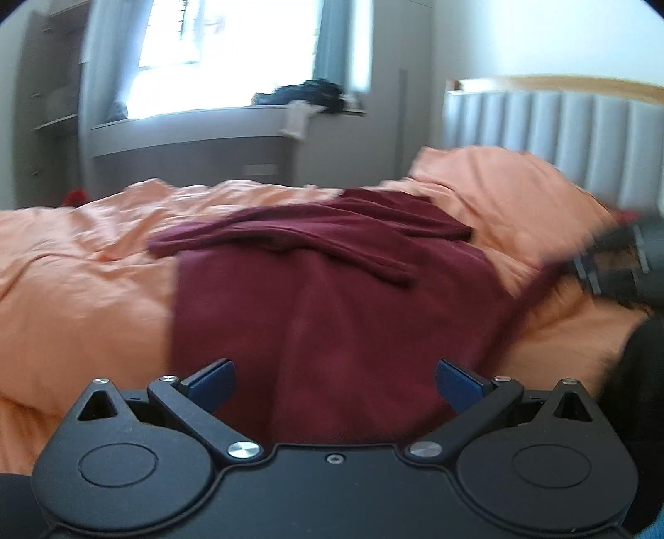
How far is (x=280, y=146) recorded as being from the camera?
2.269 meters

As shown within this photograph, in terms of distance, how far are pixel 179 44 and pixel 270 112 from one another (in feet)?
3.680

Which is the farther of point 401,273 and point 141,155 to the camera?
point 141,155

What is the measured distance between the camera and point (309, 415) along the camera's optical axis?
0.623 feet

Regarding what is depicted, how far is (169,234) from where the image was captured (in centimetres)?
34.4

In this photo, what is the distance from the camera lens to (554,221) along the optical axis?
51.1 centimetres

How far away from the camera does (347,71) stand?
2040mm

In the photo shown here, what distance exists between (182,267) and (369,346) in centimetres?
18.3

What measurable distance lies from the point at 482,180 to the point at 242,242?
692mm

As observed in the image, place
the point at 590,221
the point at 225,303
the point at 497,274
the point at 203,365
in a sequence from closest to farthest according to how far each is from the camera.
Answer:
the point at 203,365, the point at 225,303, the point at 497,274, the point at 590,221

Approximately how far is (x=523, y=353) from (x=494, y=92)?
1463 millimetres

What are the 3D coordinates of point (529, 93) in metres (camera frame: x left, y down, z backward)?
(-0.859, -0.865, -0.980)

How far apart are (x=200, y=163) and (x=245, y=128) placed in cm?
65.4

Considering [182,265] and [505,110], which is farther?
[505,110]

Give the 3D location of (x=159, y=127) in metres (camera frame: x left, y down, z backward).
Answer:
(1.081, -0.976, -1.488)

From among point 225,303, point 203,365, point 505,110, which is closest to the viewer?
point 203,365

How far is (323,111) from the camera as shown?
68.96 inches

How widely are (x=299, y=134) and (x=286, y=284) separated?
68.13 inches

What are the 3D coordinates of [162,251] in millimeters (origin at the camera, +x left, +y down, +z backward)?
(205, -43, -324)

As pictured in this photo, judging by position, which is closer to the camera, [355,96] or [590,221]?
[590,221]

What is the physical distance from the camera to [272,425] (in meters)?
0.190

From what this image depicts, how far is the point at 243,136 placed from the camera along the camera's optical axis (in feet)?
5.575

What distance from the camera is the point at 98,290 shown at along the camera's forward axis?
0.746 ft
